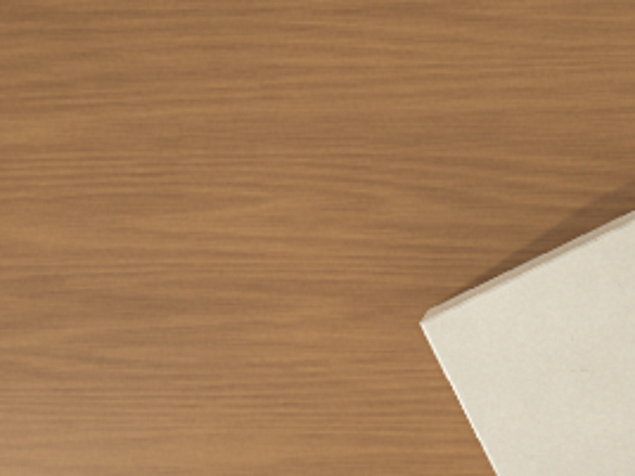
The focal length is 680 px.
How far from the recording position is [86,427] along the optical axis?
25.3 cm

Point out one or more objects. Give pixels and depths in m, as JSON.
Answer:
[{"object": "box", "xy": [610, 365], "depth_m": 0.181}]

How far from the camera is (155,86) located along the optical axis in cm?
23.7

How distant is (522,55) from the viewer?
8.04 inches

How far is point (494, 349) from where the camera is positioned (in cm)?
19.0

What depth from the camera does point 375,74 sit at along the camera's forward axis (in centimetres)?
21.7

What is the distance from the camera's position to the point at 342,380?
0.23 m
